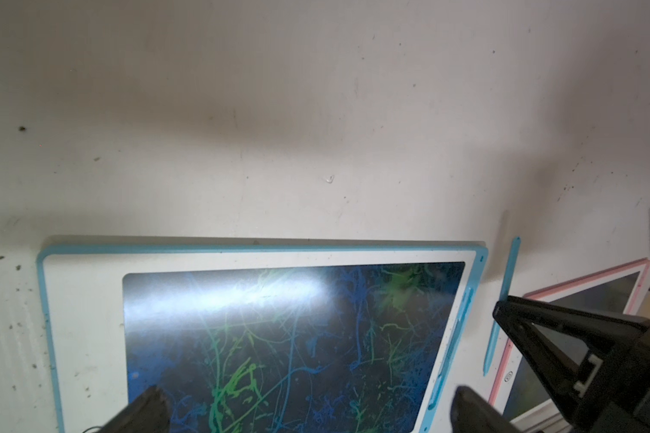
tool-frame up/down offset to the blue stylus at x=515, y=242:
down by 31 millimeters
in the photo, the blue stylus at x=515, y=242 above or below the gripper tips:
above
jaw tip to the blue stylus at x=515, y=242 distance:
251 millimeters
